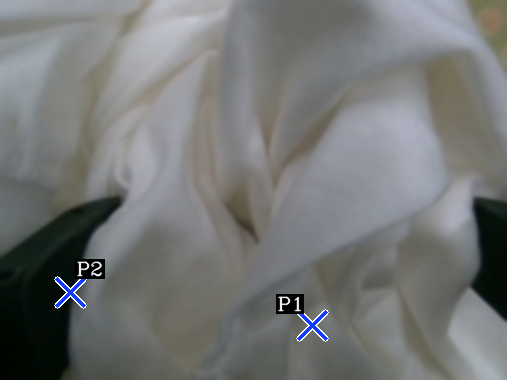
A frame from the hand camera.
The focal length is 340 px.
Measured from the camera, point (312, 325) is 8 centimeters away.
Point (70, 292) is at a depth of 7 centimeters.
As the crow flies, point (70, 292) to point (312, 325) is 5 centimeters.
